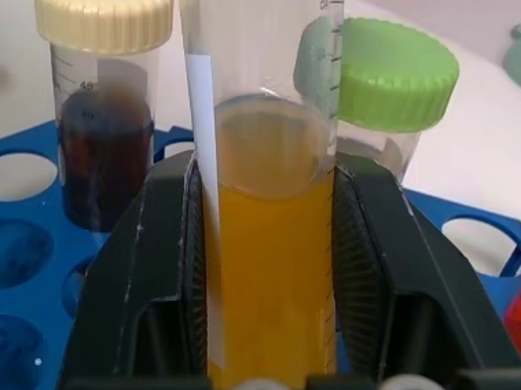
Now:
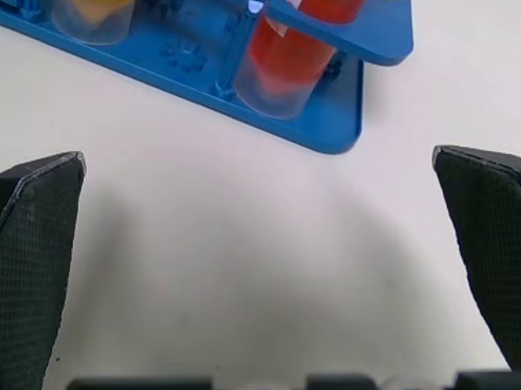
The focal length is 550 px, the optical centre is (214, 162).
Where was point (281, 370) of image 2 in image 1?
out of view
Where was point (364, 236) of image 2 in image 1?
out of view
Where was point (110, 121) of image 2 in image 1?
out of view
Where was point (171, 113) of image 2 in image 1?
out of view
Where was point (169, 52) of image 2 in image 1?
out of view
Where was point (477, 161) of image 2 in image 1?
on the gripper
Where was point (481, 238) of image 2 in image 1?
on the gripper
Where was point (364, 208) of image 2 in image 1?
out of view
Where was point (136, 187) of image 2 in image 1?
out of view
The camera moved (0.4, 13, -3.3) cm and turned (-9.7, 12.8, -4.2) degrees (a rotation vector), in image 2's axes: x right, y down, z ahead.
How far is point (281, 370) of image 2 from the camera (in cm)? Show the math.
Match in image 1: out of view, so can't triangulate
Estimated depth ≈ 13.6 cm
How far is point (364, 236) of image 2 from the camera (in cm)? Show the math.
Match in image 1: out of view, so can't triangulate
Estimated depth ≈ 17.7 cm
